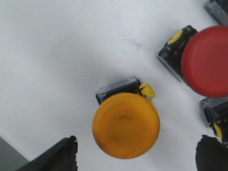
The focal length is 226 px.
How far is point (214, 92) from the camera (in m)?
0.125
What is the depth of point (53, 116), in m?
0.196
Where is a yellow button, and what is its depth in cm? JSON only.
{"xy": [126, 126], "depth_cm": 12.5}
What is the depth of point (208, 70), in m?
0.122
